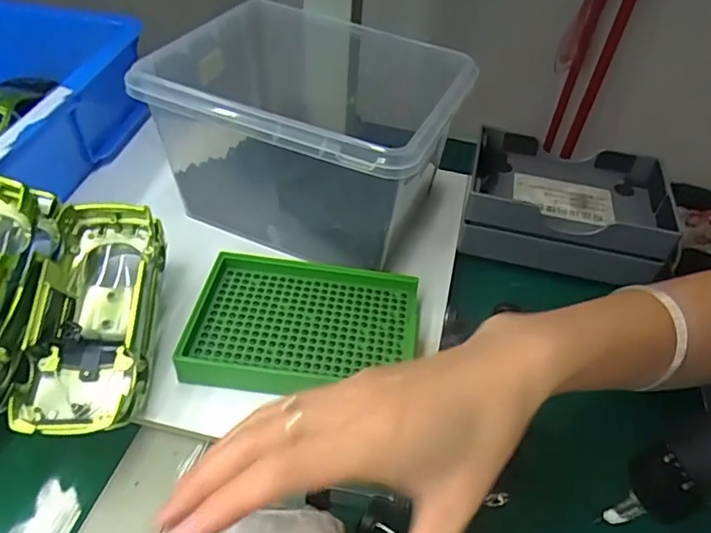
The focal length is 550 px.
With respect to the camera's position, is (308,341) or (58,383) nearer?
(58,383)

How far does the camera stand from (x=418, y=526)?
0.693ft

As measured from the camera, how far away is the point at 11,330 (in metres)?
0.303

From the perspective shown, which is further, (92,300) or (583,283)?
(583,283)

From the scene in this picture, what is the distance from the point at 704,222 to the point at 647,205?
736 mm

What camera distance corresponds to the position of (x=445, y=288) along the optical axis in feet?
1.339

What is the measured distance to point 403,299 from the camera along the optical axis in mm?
369

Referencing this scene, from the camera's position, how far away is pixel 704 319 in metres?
0.283

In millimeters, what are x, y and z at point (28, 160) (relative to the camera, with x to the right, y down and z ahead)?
(-252, -82, 440)

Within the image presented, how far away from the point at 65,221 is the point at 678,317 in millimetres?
349

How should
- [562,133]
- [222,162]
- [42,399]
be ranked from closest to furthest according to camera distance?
[42,399] < [222,162] < [562,133]

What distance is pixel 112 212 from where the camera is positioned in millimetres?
342

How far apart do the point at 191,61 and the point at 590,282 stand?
341mm

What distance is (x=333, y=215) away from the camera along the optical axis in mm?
402

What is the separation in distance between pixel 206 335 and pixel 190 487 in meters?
0.141

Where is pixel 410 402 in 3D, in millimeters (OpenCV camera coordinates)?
(22, 53, 211)

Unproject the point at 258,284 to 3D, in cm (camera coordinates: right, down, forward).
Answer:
(-6.5, 1.2, 37.5)

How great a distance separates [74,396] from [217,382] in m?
0.073

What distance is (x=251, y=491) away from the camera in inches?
7.55

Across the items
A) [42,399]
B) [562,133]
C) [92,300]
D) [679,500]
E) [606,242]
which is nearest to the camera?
[679,500]

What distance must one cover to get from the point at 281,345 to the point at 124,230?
12.1 centimetres

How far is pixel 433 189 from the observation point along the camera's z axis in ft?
1.583

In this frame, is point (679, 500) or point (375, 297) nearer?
point (679, 500)
